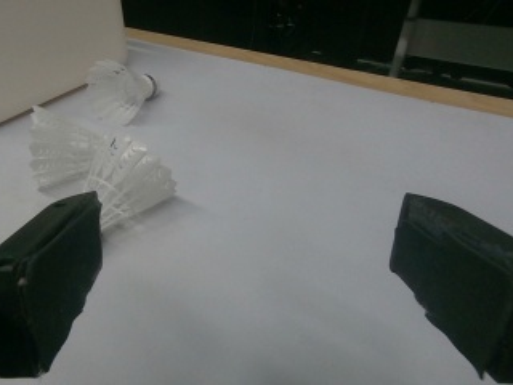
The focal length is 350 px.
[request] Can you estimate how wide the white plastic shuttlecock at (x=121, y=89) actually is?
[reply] 5.9 cm wide.
